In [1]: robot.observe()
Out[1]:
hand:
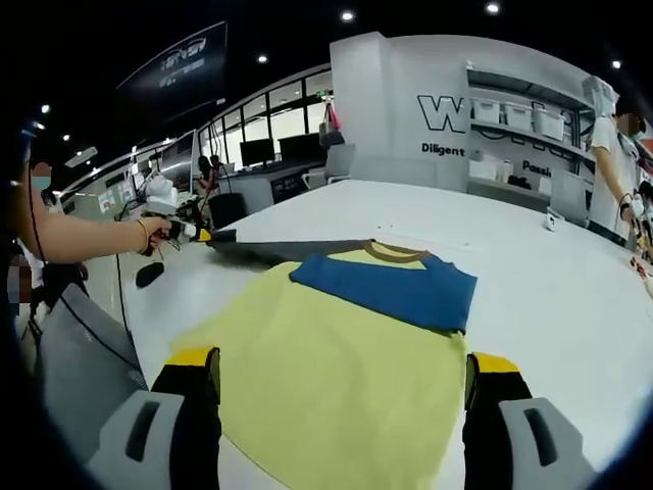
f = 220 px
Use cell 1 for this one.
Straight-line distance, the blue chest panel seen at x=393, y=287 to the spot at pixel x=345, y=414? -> 21.0 centimeters
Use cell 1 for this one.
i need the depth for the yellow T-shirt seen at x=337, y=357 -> 22.8 centimeters
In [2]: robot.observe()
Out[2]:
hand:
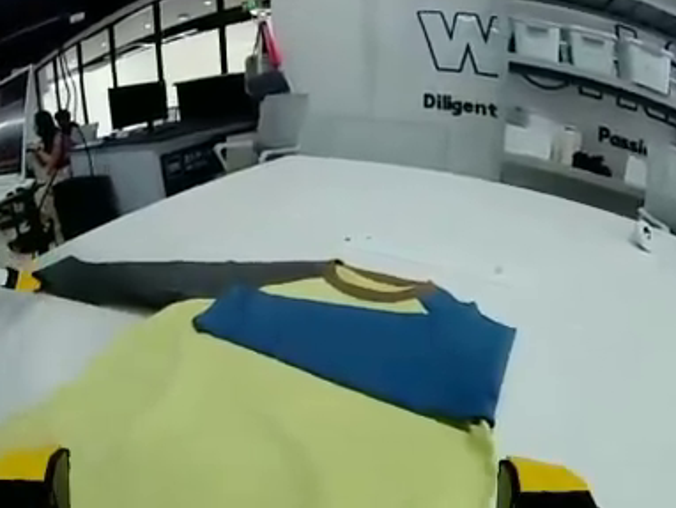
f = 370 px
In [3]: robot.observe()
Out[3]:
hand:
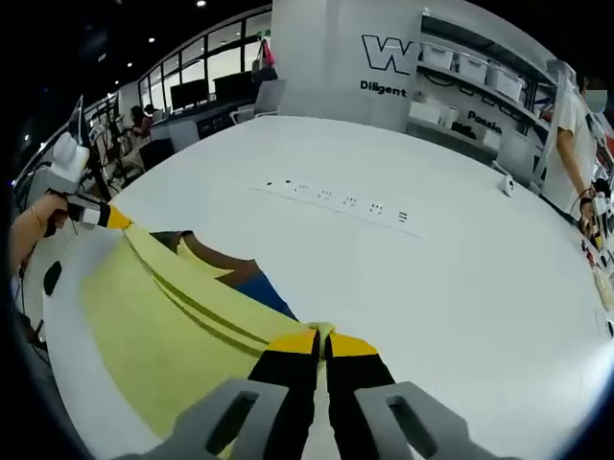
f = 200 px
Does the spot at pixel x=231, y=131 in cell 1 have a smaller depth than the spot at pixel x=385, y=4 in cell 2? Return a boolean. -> false
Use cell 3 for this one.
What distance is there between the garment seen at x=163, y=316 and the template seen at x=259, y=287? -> 11.2 centimeters
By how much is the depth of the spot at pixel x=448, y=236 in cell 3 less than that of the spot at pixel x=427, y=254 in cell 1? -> 14.6 centimeters
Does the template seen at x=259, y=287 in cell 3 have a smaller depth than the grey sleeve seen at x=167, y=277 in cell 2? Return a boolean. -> true
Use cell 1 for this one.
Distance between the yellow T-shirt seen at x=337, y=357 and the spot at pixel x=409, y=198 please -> 72.1 centimeters
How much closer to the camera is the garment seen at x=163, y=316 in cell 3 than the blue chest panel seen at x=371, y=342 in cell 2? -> 19.1 centimeters
